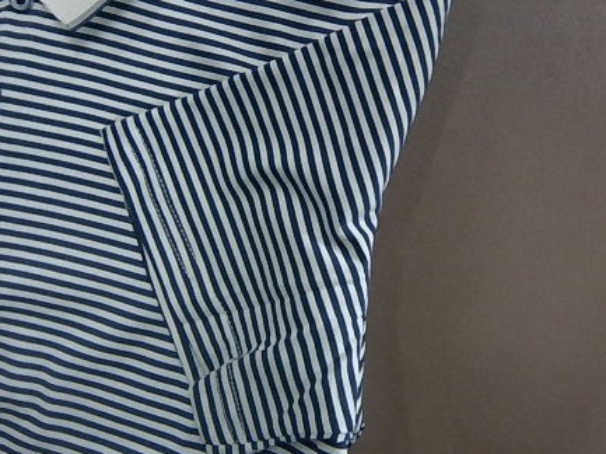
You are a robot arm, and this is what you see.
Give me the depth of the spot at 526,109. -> The spot at 526,109 sits about 0.279 meters away.
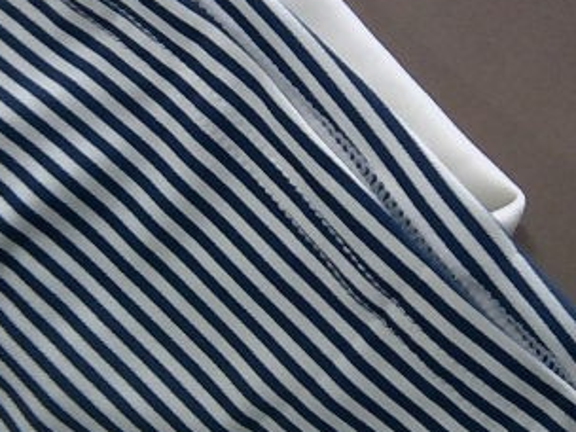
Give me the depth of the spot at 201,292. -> The spot at 201,292 sits about 0.229 meters away.
